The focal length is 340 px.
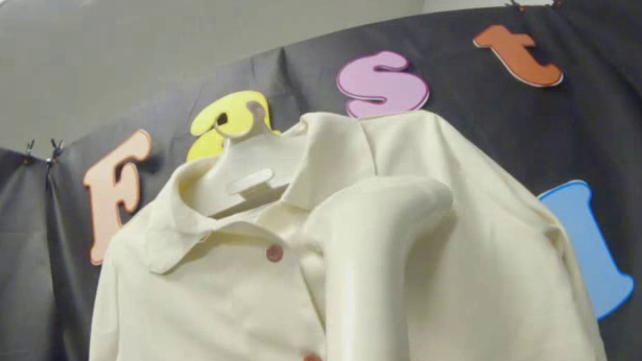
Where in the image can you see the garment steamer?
(371, 312)

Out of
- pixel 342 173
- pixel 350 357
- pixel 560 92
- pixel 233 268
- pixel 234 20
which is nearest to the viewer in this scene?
pixel 350 357

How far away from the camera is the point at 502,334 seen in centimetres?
18.1

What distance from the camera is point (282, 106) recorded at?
2.564 ft

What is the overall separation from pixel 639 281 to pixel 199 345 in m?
0.69

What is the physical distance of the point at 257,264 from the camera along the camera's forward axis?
9.93 inches

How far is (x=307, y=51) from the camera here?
896 millimetres

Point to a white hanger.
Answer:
(245, 171)

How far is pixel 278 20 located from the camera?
2.00 m

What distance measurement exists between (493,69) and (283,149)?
0.67 meters

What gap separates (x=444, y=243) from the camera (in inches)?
9.05

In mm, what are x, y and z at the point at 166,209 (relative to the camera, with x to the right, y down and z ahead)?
(-144, 26, 293)

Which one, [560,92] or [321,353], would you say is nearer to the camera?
[321,353]

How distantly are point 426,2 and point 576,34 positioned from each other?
167.4cm

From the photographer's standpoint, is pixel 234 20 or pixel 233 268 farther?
pixel 234 20

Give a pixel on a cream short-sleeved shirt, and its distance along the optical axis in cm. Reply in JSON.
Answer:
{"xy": [199, 322], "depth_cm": 23.5}

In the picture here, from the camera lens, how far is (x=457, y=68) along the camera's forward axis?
0.76 m

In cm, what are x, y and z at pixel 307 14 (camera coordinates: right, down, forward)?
(-13.4, -126.8, 202.3)

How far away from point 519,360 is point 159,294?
0.29m

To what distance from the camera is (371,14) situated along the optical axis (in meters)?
2.15
